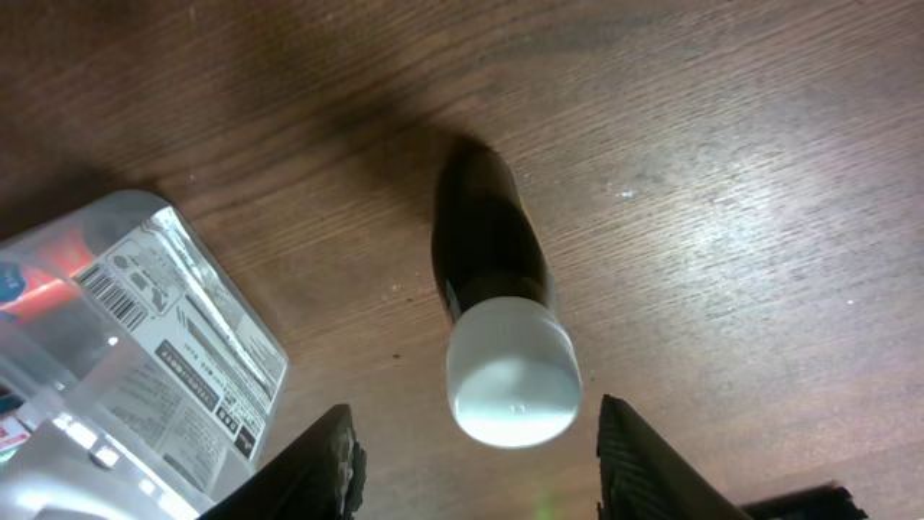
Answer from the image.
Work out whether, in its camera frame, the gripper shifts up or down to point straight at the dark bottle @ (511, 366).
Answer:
up
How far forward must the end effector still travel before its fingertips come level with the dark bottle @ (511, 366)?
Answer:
0.2in
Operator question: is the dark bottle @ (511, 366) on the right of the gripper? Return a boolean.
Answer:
true
